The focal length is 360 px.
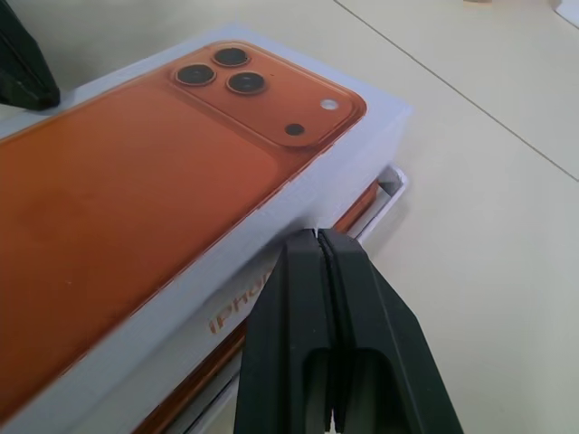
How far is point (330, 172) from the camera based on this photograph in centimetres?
10.7

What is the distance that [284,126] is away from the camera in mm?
118

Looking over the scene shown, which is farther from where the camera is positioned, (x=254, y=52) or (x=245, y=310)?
(x=254, y=52)

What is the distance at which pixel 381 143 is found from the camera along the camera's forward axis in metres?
0.125

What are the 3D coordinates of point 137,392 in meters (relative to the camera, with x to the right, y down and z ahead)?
(-0.032, 0.039, 0.077)

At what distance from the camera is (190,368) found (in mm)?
93

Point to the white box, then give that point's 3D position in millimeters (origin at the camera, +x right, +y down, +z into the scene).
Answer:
(385, 194), at (47, -10, 167)

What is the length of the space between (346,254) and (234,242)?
28 mm

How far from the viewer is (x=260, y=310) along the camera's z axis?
0.067 meters

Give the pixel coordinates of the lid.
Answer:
(182, 207)

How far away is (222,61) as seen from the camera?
140 millimetres

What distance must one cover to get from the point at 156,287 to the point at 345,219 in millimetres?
78

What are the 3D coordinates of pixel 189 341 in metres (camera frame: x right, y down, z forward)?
(-0.023, 0.030, 0.085)

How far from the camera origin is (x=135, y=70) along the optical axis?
133mm

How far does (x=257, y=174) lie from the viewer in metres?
0.103

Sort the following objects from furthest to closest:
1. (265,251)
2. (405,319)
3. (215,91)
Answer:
(215,91)
(265,251)
(405,319)

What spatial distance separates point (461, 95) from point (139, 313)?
266 mm

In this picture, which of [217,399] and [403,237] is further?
[403,237]
